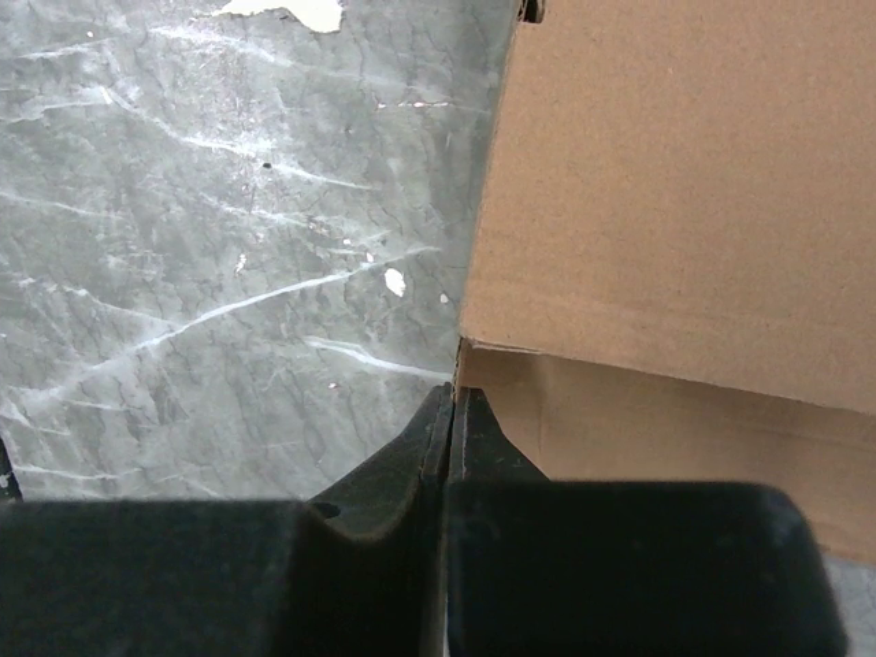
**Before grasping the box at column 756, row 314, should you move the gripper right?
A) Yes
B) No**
A

